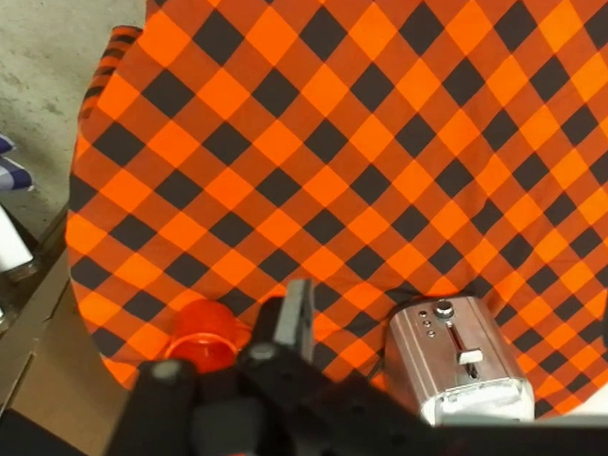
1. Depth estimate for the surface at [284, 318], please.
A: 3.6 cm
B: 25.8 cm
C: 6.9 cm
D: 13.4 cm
D
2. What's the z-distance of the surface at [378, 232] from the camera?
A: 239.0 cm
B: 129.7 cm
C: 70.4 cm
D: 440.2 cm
C
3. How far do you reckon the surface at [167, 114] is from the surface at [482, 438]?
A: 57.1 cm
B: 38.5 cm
A
